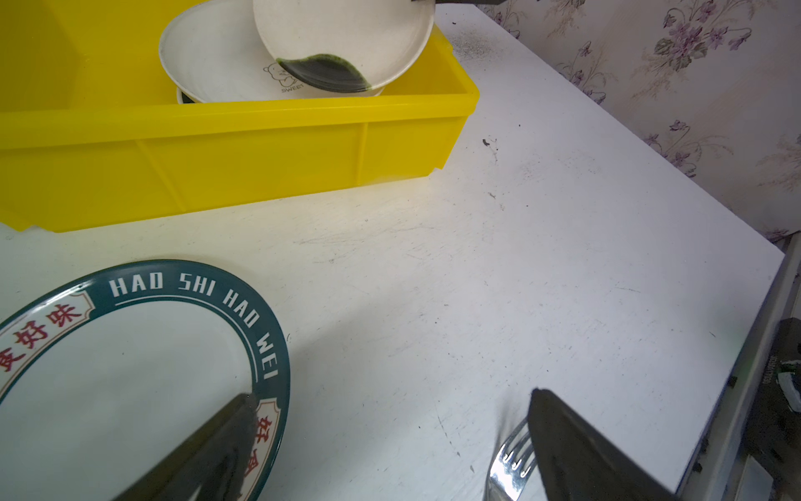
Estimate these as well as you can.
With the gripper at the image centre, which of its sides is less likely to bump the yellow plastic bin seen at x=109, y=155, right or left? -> right
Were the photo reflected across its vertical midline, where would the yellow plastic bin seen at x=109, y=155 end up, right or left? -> right
